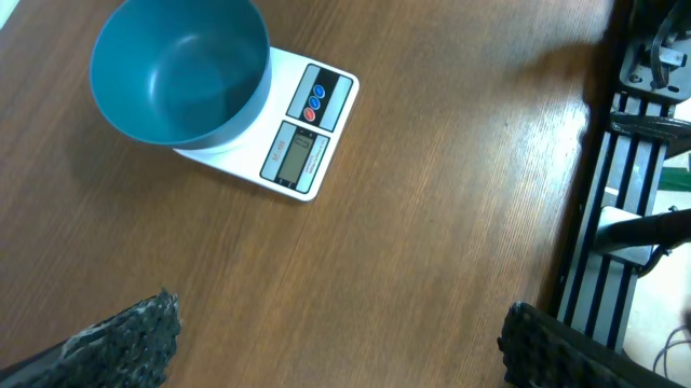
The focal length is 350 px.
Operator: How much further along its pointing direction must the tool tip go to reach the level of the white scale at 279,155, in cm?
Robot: 28 cm
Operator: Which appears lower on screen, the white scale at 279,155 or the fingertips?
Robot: the fingertips
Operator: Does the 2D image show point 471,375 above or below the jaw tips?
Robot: below
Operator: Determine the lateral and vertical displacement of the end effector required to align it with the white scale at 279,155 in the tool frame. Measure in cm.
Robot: 7 cm left, 6 cm down
